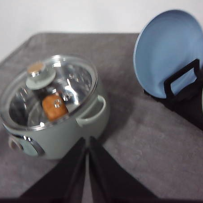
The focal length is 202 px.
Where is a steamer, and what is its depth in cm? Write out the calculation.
Pixel: (55, 109)
Endpoints: (6, 128), (102, 87)
Size in the image = sqrt((102 - 6)**2 + (128 - 87)**2) = 104 px
Real size ~ 22.1 cm
Depth = focal length * real size / size in the image = 202 * 22.1 / 104 = 42.9 cm
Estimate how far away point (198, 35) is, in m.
0.48
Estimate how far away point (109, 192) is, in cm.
6.4
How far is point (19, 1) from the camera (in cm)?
101.5
